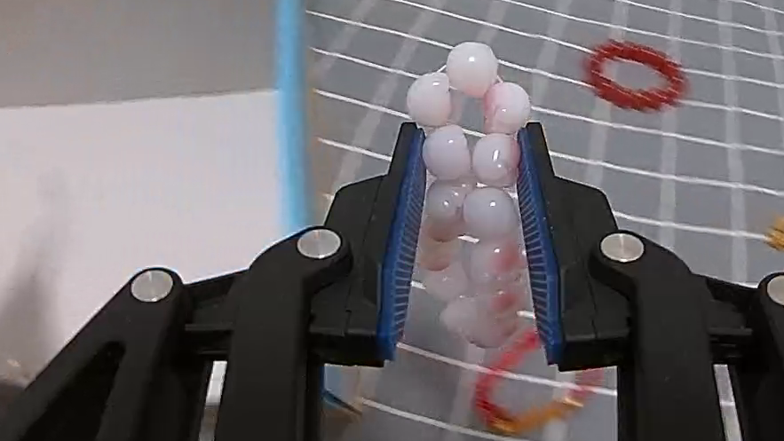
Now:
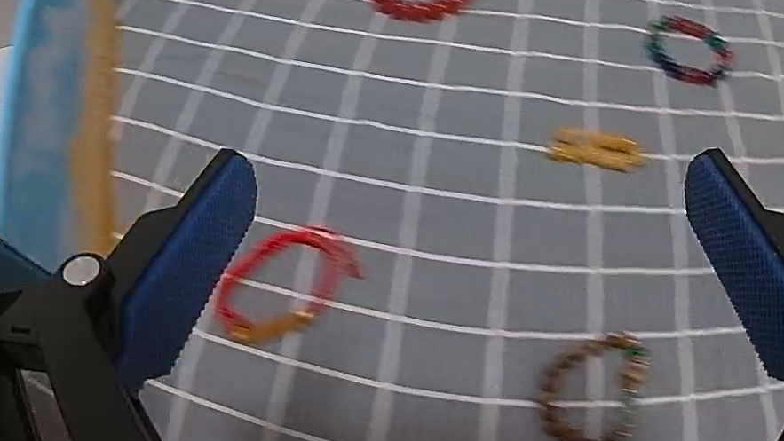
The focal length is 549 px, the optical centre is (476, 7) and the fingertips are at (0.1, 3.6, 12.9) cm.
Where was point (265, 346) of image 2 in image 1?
[528, 436]
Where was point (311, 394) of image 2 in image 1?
out of view
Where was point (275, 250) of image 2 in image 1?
[536, 342]
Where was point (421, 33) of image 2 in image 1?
[646, 122]
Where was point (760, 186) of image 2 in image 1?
out of view
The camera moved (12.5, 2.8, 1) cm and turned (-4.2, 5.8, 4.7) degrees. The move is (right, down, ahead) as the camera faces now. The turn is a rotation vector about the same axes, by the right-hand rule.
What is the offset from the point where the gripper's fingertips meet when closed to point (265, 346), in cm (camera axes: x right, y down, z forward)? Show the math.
Match in image 1: (528, 436)
Lens distortion: too large to triangulate
Estimated depth ≈ 21.8 cm
Right of the camera ≈ -10.5 cm
Down from the camera ≈ 16.8 cm
From the fingertips = (right, down, depth) - fingertips = (-10.5, 16.8, 21.8) - (0.1, 3.6, 12.9) = (-10.6, 13.2, 8.9) cm
If I closed now, would that point be between the fingertips? no
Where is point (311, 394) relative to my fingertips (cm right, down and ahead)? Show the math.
Match in image 1: out of view, so can't triangulate
Estimated depth ≈ 20.2 cm
Right of the camera ≈ -7.8 cm
Down from the camera ≈ 18.2 cm
From the fingertips = (right, down, depth) - fingertips = (-7.8, 18.2, 20.2) - (0.1, 3.6, 12.9) = (-7.9, 14.6, 7.3) cm
If I closed now, would that point be between the fingertips? no
